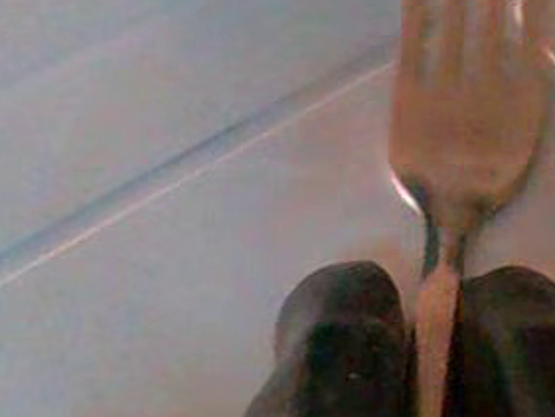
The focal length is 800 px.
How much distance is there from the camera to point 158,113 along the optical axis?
0.134 meters

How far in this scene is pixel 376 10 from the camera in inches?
5.31

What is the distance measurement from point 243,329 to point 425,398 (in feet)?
0.089

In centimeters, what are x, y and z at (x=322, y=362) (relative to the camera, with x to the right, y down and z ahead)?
(0.4, 1.4, 7.1)

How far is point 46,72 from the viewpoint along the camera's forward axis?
144 millimetres

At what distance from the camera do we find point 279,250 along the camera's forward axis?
4.47 inches

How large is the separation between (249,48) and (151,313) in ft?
0.164

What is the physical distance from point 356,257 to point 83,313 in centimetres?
3.9

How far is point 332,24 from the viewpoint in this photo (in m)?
0.136

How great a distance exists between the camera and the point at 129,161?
12.9cm

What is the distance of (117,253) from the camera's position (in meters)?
0.119

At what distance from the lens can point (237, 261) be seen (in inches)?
4.49

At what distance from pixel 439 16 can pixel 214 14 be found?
0.130ft

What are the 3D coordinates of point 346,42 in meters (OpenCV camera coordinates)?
(0.012, -0.027, 0.133)

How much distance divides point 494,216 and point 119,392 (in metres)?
0.057

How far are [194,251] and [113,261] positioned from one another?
12 mm

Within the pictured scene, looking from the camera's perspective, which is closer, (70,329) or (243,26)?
(70,329)

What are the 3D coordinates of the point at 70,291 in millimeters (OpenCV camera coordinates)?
(-30, 12, 118)

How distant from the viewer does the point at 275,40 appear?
0.448ft
